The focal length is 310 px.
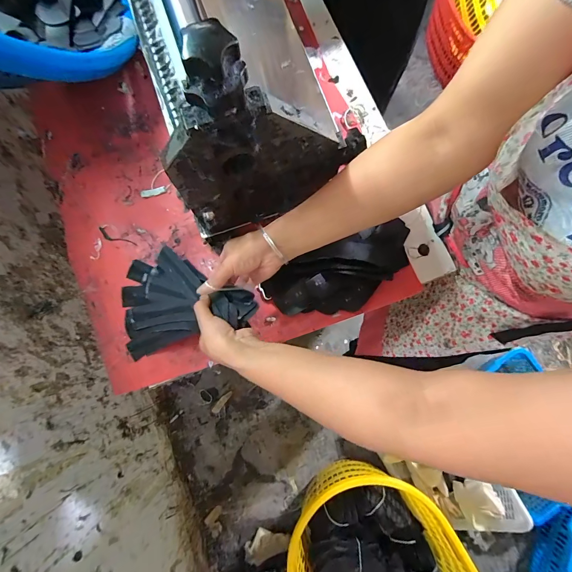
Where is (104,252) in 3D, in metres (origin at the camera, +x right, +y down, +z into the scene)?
(-0.303, -0.055, 0.520)

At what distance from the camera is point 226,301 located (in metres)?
0.416

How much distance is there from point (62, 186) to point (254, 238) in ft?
1.396

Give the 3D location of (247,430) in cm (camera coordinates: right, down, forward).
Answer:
(-14.2, 53.1, 114.9)

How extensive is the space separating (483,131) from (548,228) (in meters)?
0.095

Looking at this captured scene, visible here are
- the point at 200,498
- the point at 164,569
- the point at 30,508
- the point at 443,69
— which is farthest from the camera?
the point at 443,69

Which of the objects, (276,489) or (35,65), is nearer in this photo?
(35,65)

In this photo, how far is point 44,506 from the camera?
1.736ft

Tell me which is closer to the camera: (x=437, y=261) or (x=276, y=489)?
(x=437, y=261)

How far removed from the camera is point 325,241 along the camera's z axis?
1.228 ft

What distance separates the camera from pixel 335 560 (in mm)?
922

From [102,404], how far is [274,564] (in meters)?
0.845

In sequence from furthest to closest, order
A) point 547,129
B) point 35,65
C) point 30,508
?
point 30,508 → point 35,65 → point 547,129

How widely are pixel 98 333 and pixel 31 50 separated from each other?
394 mm

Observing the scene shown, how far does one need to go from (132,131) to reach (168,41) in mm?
210

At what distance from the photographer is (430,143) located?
305mm

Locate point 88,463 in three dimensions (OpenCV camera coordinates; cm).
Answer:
(-42.2, 37.9, 66.7)

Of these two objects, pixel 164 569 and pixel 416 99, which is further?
pixel 416 99

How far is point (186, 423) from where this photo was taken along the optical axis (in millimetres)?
1131

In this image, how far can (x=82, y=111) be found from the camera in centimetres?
56.8

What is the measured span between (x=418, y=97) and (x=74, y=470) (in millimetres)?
1916

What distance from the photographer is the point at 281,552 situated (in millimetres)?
1062

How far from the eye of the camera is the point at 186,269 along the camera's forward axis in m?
0.476
